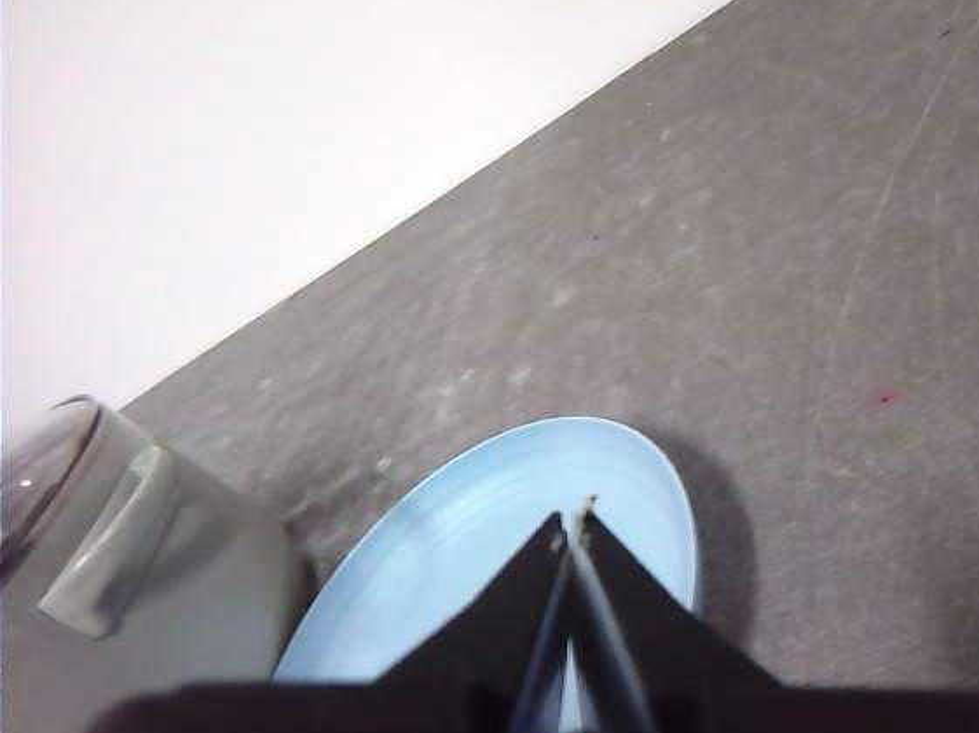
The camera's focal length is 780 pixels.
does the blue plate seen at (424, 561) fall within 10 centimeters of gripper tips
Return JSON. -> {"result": false}
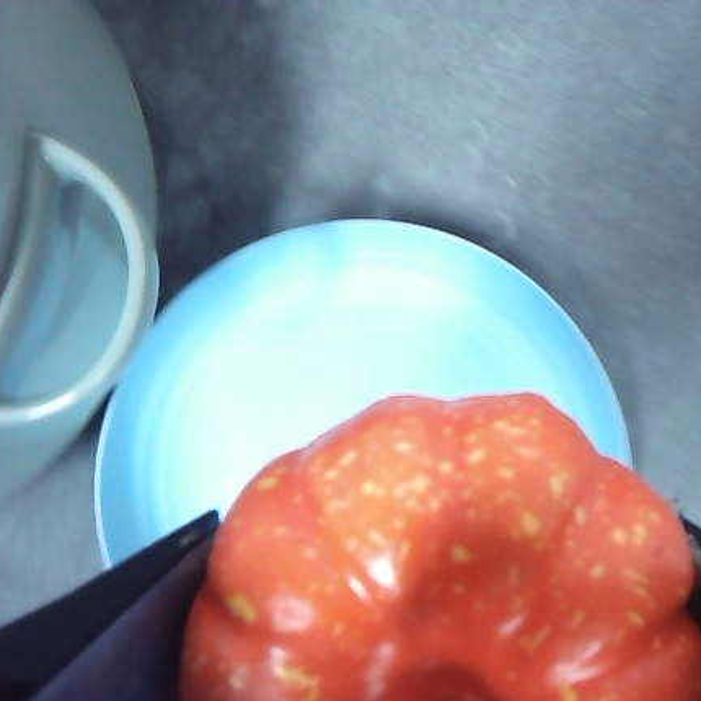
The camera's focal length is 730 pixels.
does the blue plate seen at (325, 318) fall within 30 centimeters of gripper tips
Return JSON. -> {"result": true}
